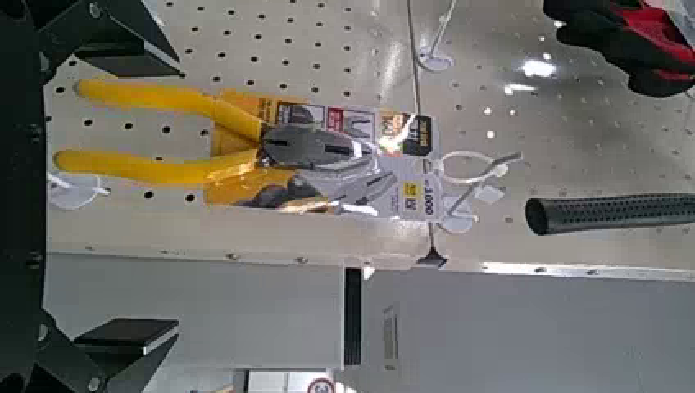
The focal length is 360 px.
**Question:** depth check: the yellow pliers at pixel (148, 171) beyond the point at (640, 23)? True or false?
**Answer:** false

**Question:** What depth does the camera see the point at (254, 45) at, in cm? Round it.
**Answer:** 33 cm

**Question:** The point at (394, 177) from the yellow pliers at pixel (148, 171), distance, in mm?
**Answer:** 130 mm

